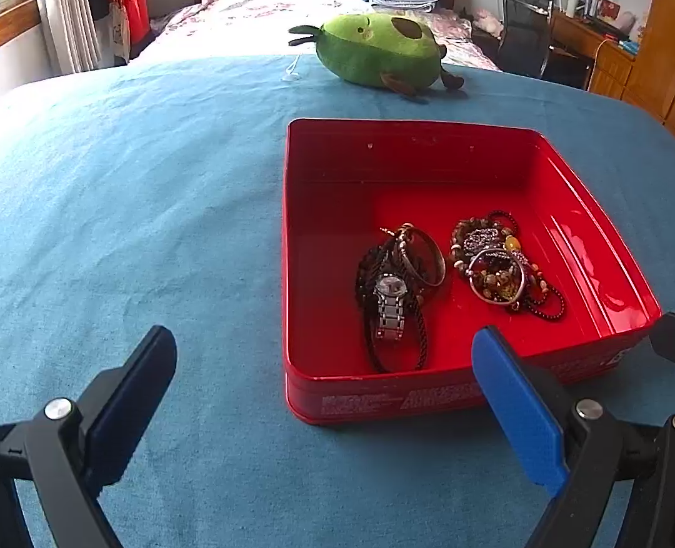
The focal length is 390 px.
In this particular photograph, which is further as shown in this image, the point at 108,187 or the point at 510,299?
the point at 108,187

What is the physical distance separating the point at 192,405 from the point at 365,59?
1.503ft

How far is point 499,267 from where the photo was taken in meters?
0.29

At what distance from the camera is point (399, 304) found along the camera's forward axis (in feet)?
0.85

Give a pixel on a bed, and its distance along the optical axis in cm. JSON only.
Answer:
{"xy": [285, 19], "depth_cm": 167.6}

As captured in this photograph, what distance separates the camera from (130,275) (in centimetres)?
27.0

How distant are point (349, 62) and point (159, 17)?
7.631ft

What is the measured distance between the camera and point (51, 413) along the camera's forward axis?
63 millimetres

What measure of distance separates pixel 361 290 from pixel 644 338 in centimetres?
26.2

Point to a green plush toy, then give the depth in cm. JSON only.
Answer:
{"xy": [372, 47], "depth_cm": 44.6}

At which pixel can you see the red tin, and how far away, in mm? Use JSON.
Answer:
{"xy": [384, 398], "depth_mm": 189}

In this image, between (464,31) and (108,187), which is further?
(464,31)

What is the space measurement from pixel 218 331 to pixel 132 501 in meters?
0.13

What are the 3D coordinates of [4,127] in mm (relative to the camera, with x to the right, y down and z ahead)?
(-542, -218, 414)

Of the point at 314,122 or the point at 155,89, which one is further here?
the point at 155,89

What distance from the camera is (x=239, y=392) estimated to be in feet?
0.73

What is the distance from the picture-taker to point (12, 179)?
0.33 metres

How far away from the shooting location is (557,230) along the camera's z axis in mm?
324

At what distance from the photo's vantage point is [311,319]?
262mm

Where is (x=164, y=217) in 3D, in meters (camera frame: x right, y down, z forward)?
(-0.152, -0.047, 0.311)
